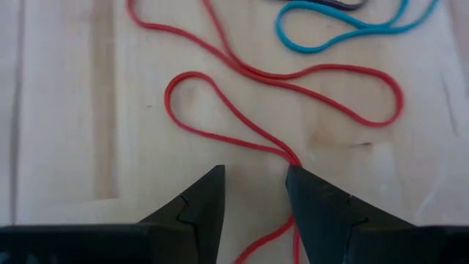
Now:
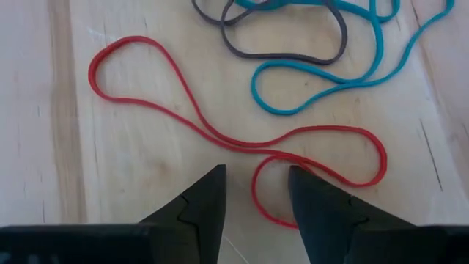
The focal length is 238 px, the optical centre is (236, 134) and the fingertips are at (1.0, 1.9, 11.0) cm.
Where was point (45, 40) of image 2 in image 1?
out of view
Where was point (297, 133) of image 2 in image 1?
[316, 70]
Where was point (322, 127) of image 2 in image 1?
[340, 66]
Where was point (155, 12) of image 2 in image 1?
out of view
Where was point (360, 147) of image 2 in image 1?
[377, 90]
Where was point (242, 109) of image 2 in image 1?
[265, 44]
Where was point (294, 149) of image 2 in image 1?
[311, 84]
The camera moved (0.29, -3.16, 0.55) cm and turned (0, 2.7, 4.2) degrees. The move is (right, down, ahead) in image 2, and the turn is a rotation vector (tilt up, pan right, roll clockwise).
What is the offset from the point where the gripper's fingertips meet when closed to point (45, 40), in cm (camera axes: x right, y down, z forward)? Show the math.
Same point in image 1: out of view, so can't triangulate
Estimated depth ~ 10.3 cm
Right of the camera = (x - centre x) * depth / focal length = (45 - 236) * 10.3 / 238 = -8.3 cm
Down from the camera = (y - centre y) * depth / focal length = (40 - 134) * 10.3 / 238 = -4.1 cm
Offset = (right, down, depth) - fingertips = (-8.3, -4.1, 10.3) - (1.0, 1.9, 11.0) = (-9.3, -6.0, -0.7) cm
Between the fingers? no
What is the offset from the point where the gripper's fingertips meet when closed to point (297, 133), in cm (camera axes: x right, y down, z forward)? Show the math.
Same point in image 1: (316, 70)
Lens distortion: small
Corrected for the turn = (316, 70) rotated by (0, -2.7, -4.2) degrees = (299, 66)
Parallax in y = 66 - 133 = -67 px
Pixels from centre = 66 - 134 = -68 px
Depth = (focal length * move down - pixels from centre * move ahead) / parallax = (238 * (-3.16) - (-68) * 0.55) / (-67) = (-752.08 - (-37.4)) / (-67) = -714.68 / (-67) = 10.7 cm
Right of the camera = (x - centre x) * depth / focal length = (297 - 236) * 10.7 / 238 = 2.7 cm
Down from the camera = (y - centre y) * depth / focal length = (133 - 134) * 10.7 / 238 = 0.0 cm
Offset = (right, down, depth) - fingertips = (2.7, 0.0, 10.7) - (1.0, 1.9, 11.0) = (1.7, -1.9, -0.3) cm
Between the fingers? no
